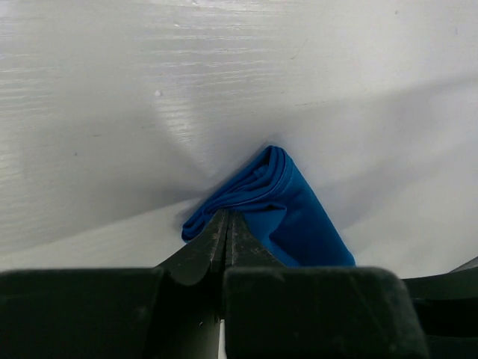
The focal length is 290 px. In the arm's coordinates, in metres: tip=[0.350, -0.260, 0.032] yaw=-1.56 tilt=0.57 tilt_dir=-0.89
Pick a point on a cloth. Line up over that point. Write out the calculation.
Cloth: at (286, 217)
Where the gripper would land: (219, 202)
Error right in the picture ≈ 0.041 m
Error up in the picture ≈ -0.020 m
Picture right, in the arm's axes = (cos(yaw), sin(yaw)) = (cos(-1.56), sin(-1.56)) = (0.011, -1.000)
Picture up, in the arm's axes = (-sin(yaw), cos(yaw)) = (1.000, 0.011)
Move = error right × picture right + error up × picture up = 0.041 × (0.011, -1.000) + (-0.020) × (1.000, 0.011) = (-0.020, -0.041) m
New position = tip + move = (0.350, -0.260) + (-0.020, -0.041) = (0.330, -0.301) m
Length of the move = √((-0.020)² + (-0.041)²) = 0.046 m
Lined up before the move (within 0.02 m)? 0.046 ≥ 0.02, so no
